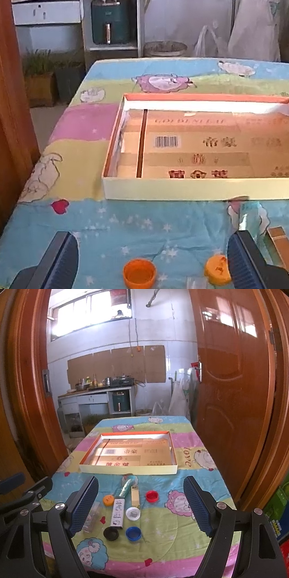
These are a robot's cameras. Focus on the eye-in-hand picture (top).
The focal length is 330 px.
(1) Can you estimate how far the gold box @ (x=283, y=248) is from the shallow cardboard tray @ (x=221, y=191)?
Options: 4.1 inches | 6.4 inches
Solution: 4.1 inches
(2) Can you estimate how far the point at (x=238, y=102) is from the point at (x=239, y=252)?
Options: 36.0 inches | 18.6 inches | 69.7 inches | 134.7 inches
Solution: 18.6 inches
(3) Can you estimate how far the point at (x=16, y=191) is from the point at (x=50, y=26)?
Options: 239.8 inches | 75.8 inches | 134.8 inches
Solution: 75.8 inches
(4) Can you estimate how far the point at (x=44, y=15) is from the point at (x=172, y=81)?
Options: 54.4 inches | 37.9 inches
Solution: 54.4 inches
(5) Depth of the gold box @ (x=283, y=248) from the viewer?
Options: 23.4 inches | 2.6 inches | 11.2 inches | 5.4 inches
Solution: 11.2 inches
(6) At what distance from the camera does the point at (x=172, y=81) appear?
Options: 27.1 inches | 77.2 inches | 16.0 inches | 45.7 inches
Solution: 27.1 inches
